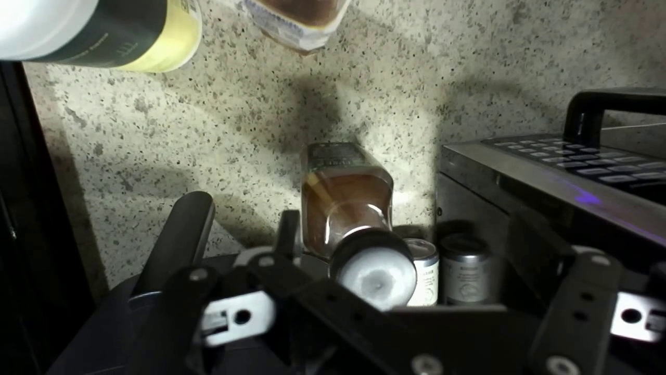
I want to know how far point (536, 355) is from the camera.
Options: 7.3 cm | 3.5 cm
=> 7.3 cm
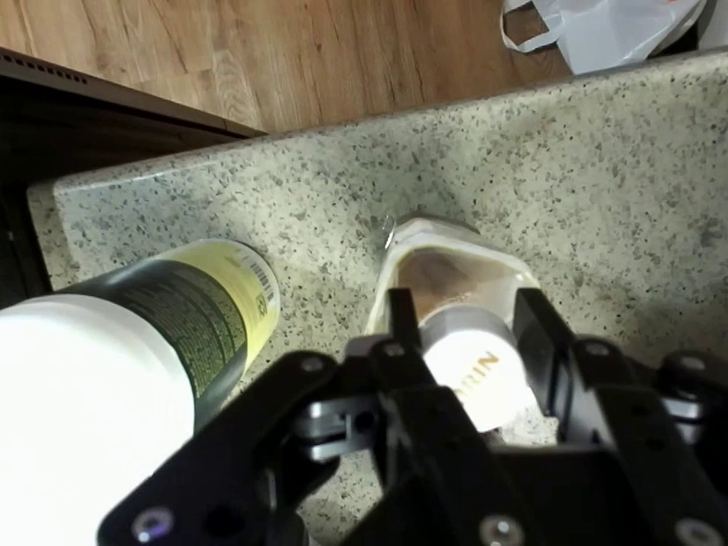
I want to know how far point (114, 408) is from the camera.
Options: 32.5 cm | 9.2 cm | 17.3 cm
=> 17.3 cm
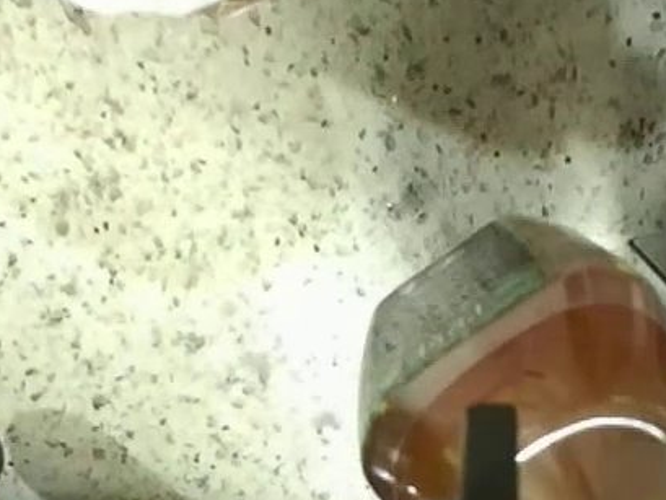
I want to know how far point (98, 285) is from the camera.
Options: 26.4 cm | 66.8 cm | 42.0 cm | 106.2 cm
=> 42.0 cm
